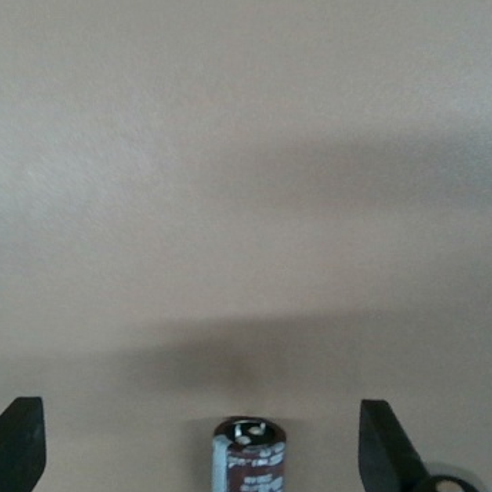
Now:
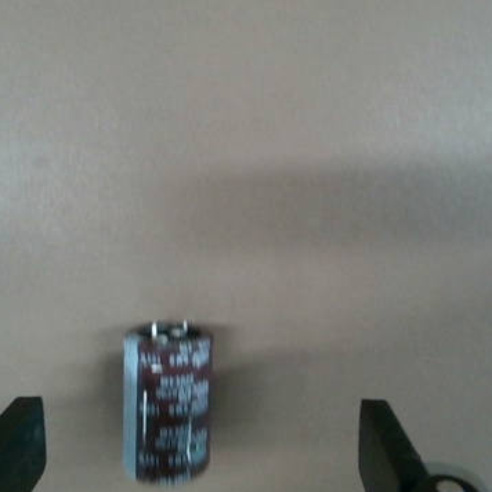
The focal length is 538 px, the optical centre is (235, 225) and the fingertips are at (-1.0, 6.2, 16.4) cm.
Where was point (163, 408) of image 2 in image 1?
out of view
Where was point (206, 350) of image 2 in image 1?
[281, 452]
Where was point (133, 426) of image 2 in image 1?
out of view
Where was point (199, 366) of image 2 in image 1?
[276, 465]
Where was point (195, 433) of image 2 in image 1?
out of view
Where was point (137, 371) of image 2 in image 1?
[225, 469]
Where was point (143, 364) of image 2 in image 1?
[230, 465]
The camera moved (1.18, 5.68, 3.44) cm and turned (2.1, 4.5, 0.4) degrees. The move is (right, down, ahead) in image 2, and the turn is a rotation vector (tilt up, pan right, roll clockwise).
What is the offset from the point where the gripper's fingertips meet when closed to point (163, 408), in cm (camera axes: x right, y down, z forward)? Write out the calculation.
In image 1: out of view, so can't triangulate
Depth by eye: about 16.8 cm
Right of the camera = (x - centre x) * depth / focal length = (163 - 235) * 16.8 / 538 = -2.2 cm
Down from the camera = (y - centre y) * depth / focal length = (408 - 225) * 16.8 / 538 = 5.7 cm
Offset = (right, down, depth) - fingertips = (-2.2, 5.7, 16.8) - (-1.0, 6.2, 16.4) = (-1.2, -0.5, 0.4) cm
Is that point where the fingertips would close? yes
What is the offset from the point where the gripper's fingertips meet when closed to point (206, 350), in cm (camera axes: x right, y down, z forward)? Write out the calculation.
In image 1: (281, 452)
Lens distortion: small
Without the rotation = (281, 452) rotated by (-2.1, -4.5, -0.4) degrees = (241, 475)
Disparity in y = 475 - 350 = 125 px
Pixels from centre = 475 - 225 = 250 px
Depth = (focal length * move down - pixels from centre * move ahead) / disparity = (538 * 5.68 - 250 * 3.44) / 125 = (3055.84 - 860) / 125 = 2195.84 / 125 = 17.6 cm
Right of the camera = (x - centre x) * depth / focal length = (206 - 235) * 17.6 / 538 = -0.9 cm
Down from the camera = (y - centre y) * depth / focal length = (350 - 225) * 17.6 / 538 = 4.1 cm
Offset = (right, down, depth) - fingertips = (-0.9, 4.1, 17.6) - (-1.0, 6.2, 16.4) = (0.1, -2.1, 1.2) cm
Is that point where the fingertips would close? no
